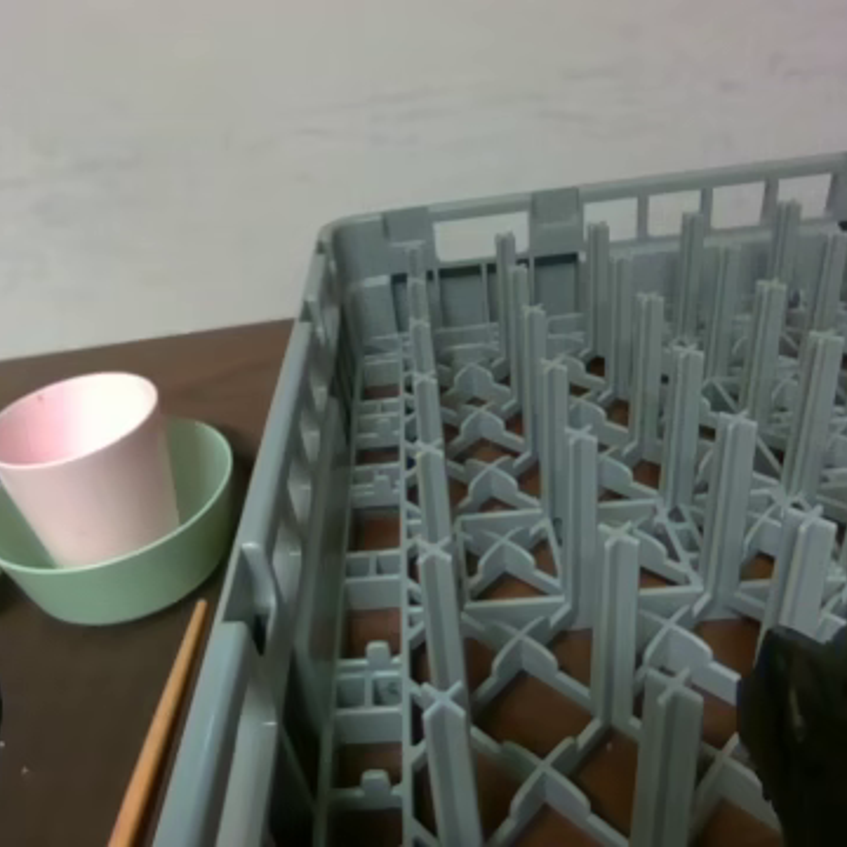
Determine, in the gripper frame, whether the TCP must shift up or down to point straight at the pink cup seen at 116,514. down
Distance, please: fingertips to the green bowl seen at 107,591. 9.7 inches
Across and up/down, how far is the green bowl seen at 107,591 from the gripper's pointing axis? left: 4.1 inches, down: 4.9 inches
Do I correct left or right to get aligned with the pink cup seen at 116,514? left
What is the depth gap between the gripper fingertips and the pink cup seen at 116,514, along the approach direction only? 7.8 inches
